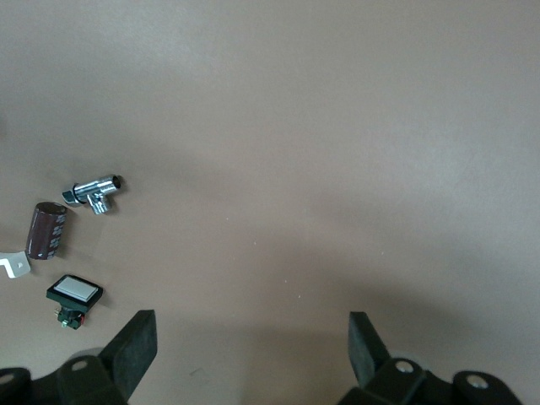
(1) For this image, determine the depth of the silver metal fitting at (95, 193). I need it in cm. Just the number.
Solution: 35.2
(2) In terms of distance from the camera, by what margin does the brown cylinder at (46, 229) exceed pixel (460, 20) (cm)? Just the number.
Solution: 5.0
(3) How far back from the lens is the white bracket at (13, 265) (cm)? Just the number.
Solution: 37.7
(4) How far would I have to move to get from the brown cylinder at (46, 229) to the white bracket at (13, 265) in a straight line (cm)? Just the number.
Solution: 6.9
